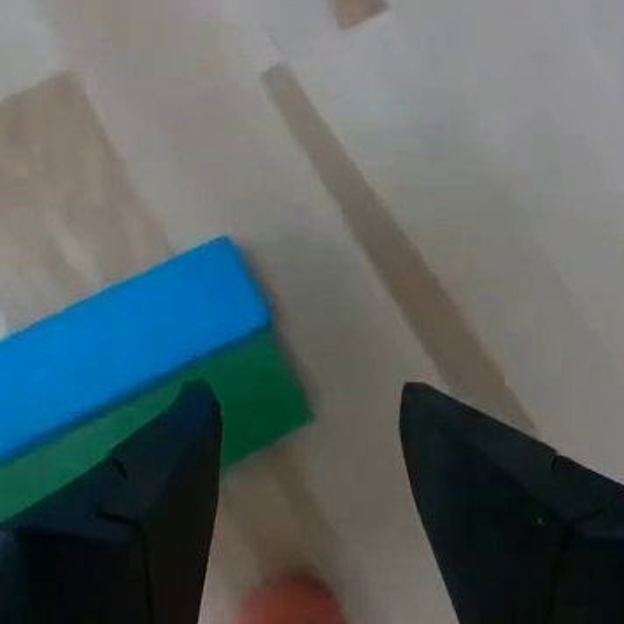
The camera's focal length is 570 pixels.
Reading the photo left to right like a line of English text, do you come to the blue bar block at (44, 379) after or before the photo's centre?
Before.
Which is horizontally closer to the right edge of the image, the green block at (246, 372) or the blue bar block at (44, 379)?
The green block.
